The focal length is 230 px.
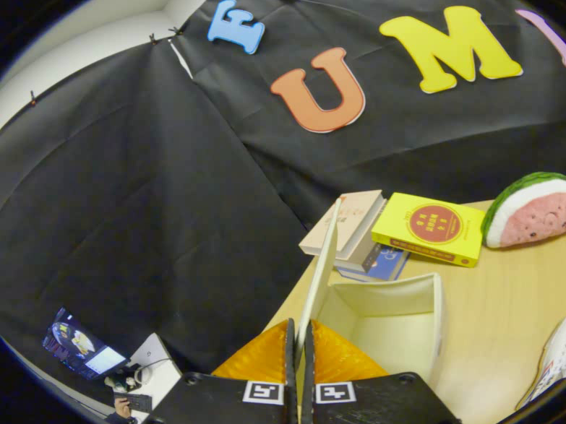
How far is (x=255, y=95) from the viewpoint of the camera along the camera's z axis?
87.2 centimetres

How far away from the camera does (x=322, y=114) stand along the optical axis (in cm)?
78.4

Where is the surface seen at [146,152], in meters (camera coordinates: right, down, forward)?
(-0.562, -0.276, 0.800)

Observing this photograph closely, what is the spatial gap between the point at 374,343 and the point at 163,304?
83.2cm

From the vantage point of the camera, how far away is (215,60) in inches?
32.69

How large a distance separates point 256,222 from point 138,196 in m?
0.533

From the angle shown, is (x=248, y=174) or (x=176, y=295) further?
(x=248, y=174)

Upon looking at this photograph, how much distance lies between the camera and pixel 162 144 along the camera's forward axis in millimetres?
834

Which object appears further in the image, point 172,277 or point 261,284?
point 261,284

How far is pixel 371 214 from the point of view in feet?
2.064

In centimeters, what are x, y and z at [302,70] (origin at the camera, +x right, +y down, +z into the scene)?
(5.4, -60.0, 70.4)

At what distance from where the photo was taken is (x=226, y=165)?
971 mm

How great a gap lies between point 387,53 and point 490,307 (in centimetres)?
82.2

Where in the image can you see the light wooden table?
(503,357)

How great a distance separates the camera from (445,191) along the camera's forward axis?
667mm

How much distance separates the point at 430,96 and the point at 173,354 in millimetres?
1526

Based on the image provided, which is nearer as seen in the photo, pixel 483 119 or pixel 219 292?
pixel 483 119

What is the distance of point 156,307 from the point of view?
79.6cm
